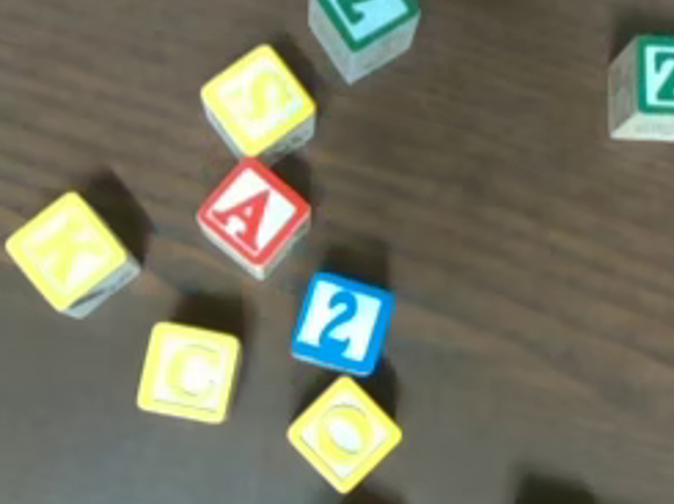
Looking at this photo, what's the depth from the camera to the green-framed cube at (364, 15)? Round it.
32 centimeters
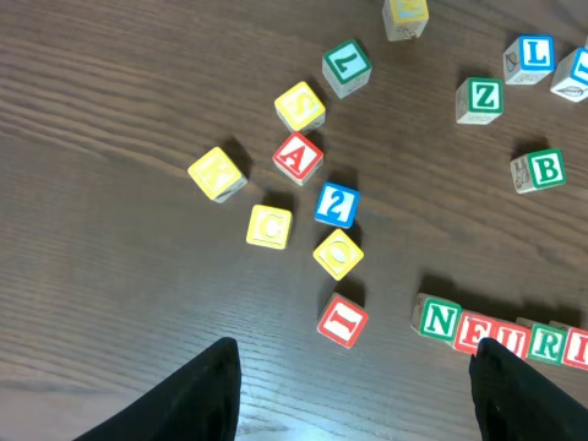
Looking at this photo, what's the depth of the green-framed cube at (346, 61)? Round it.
32 centimeters
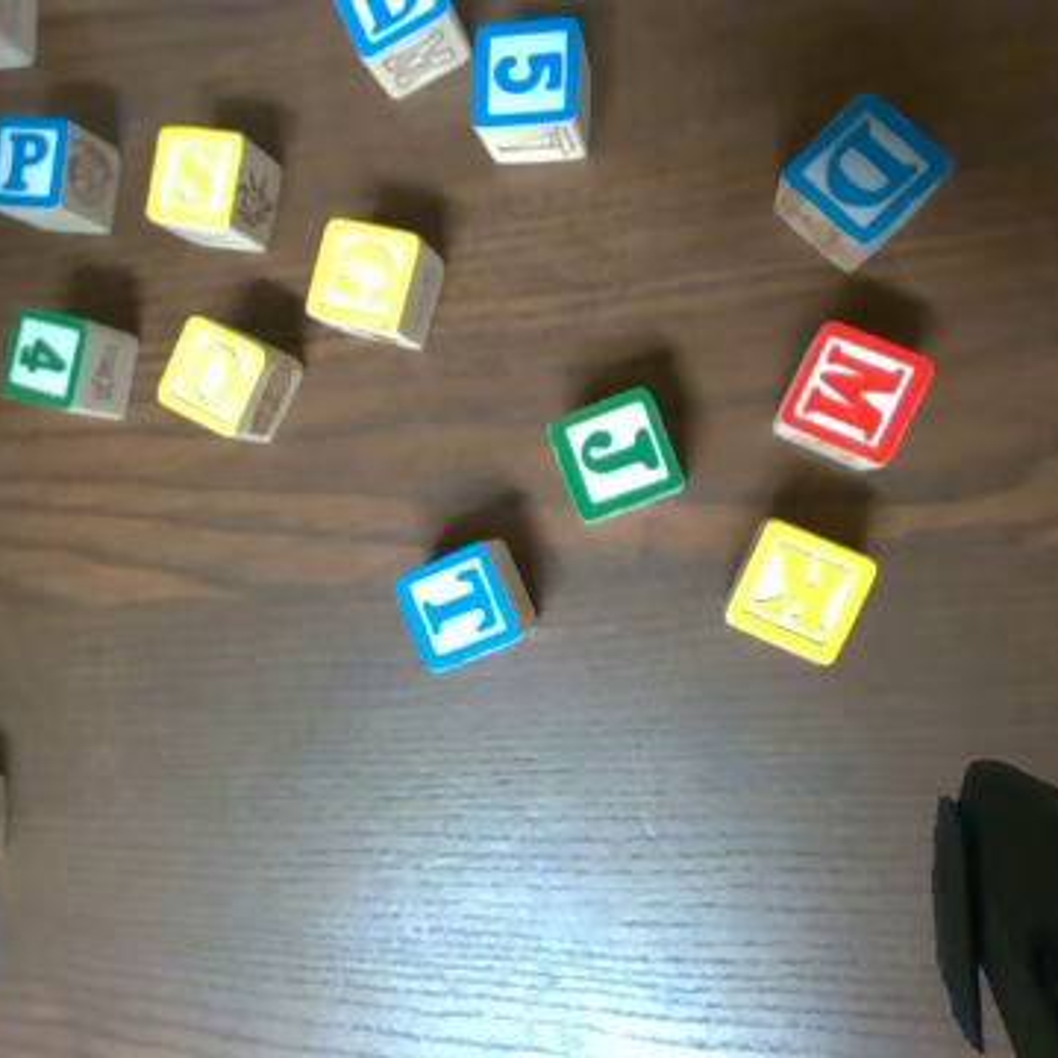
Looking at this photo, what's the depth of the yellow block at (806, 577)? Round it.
25 centimeters
